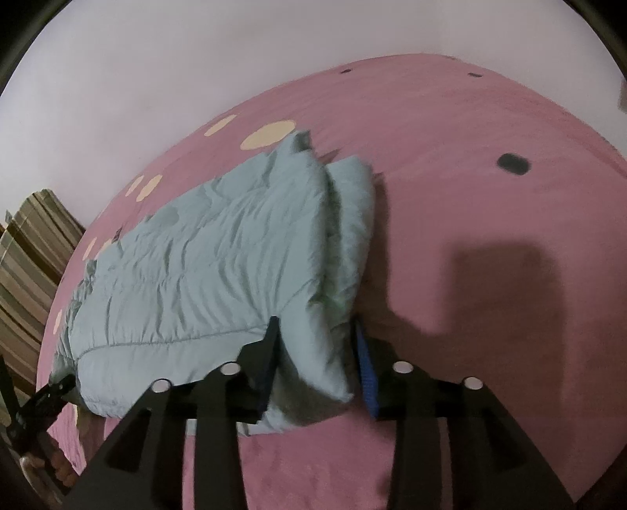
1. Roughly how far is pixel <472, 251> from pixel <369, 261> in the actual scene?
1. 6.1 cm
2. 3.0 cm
1. 6.1 cm
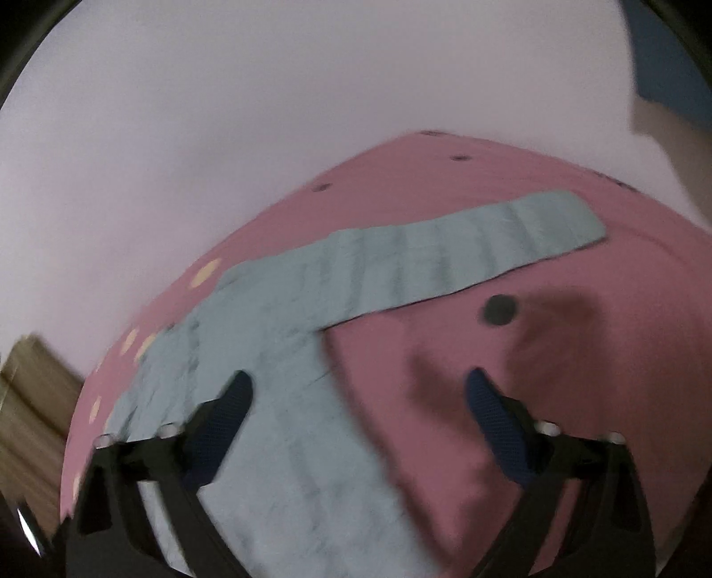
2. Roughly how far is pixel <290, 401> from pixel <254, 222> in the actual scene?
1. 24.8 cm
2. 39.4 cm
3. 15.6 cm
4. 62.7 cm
4. 62.7 cm
